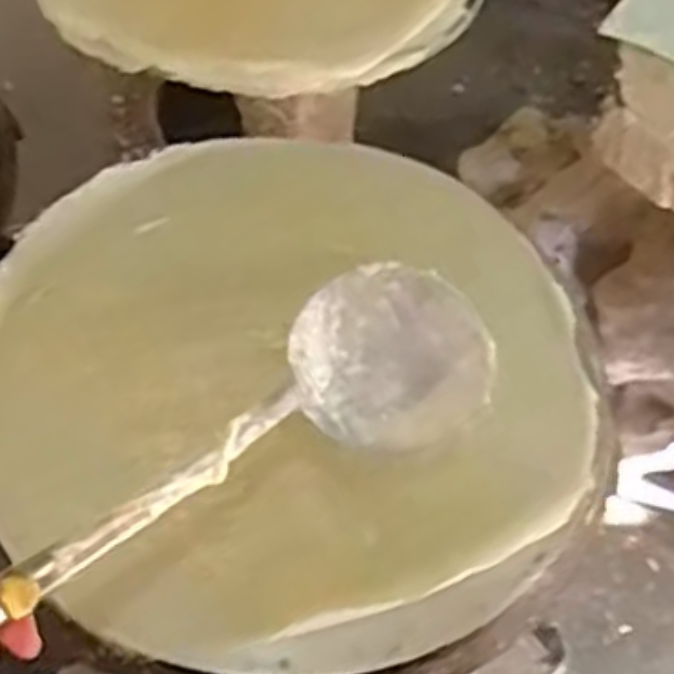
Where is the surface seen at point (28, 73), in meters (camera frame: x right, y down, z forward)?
(-0.516, -0.440, 1.838)

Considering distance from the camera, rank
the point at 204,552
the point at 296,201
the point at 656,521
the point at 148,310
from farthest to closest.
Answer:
the point at 656,521, the point at 296,201, the point at 148,310, the point at 204,552

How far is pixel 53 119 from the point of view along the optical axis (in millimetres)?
1893

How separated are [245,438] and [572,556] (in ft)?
0.785

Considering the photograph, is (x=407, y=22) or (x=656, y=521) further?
(x=656, y=521)

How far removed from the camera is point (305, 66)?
88.0 cm

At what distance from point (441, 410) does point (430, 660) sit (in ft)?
0.485

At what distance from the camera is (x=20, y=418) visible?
0.660 meters

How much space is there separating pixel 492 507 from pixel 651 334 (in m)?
0.768

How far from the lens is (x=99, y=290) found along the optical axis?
2.330ft

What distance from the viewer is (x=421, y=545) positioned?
0.627 meters

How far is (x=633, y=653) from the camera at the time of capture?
147.5 centimetres

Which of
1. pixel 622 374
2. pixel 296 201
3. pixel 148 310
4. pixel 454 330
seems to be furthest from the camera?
pixel 622 374

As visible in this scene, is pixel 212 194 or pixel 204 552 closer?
pixel 204 552

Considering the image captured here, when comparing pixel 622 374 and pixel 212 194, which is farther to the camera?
pixel 622 374

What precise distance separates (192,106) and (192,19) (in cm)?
11.4

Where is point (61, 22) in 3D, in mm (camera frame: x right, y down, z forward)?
(-223, -253, 886)

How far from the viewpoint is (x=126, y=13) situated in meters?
0.918

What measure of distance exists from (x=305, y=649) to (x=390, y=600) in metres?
0.053

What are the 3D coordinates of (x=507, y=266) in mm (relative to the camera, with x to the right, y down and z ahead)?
(113, -47, 735)

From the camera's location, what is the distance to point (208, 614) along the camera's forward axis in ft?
1.940

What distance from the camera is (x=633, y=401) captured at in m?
1.639

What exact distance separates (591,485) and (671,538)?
1.032 m
